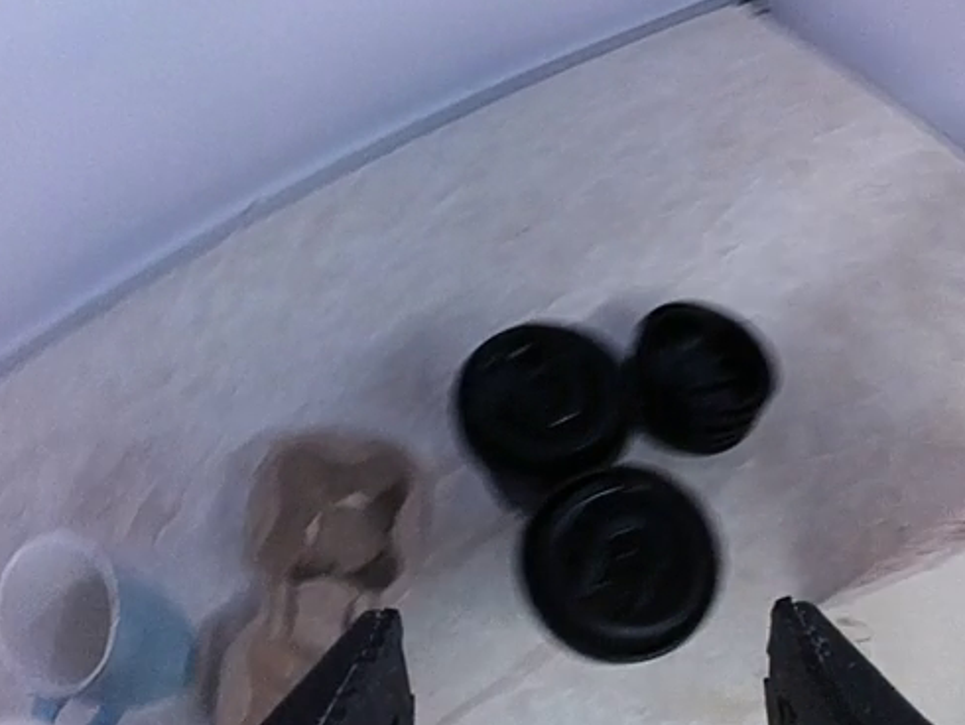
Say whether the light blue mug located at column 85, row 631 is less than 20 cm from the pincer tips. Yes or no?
no
